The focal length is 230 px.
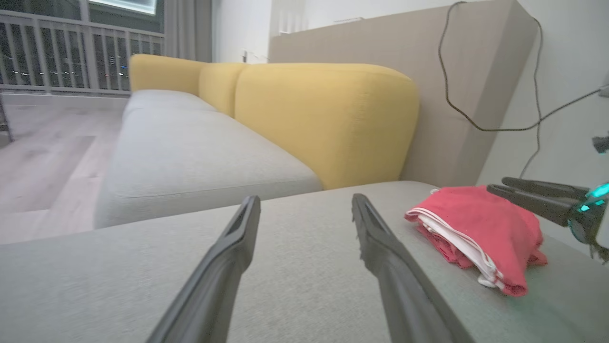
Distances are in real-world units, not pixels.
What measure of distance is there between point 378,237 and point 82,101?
3.357 metres

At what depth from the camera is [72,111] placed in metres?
2.186

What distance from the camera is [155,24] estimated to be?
2.650 m

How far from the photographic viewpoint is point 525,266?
0.935 feet

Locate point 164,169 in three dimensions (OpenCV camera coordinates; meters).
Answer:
(-0.328, 0.013, 0.546)

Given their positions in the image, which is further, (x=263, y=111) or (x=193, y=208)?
(x=263, y=111)

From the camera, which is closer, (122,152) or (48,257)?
(48,257)

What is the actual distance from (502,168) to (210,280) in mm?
947

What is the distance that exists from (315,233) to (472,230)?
23.3 cm

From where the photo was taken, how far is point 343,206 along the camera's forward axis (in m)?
0.438

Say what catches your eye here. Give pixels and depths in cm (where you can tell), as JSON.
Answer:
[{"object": "garment", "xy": [480, 229], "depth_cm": 33.5}, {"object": "dark cable", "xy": [447, 97]}]

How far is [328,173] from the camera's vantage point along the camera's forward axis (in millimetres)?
739

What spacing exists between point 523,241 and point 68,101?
3514 mm

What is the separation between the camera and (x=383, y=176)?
771 mm

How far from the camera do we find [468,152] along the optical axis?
69.6 cm

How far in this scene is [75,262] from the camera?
9.79 inches

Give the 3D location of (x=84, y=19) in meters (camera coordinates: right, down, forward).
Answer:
(-2.315, -1.539, 2.313)
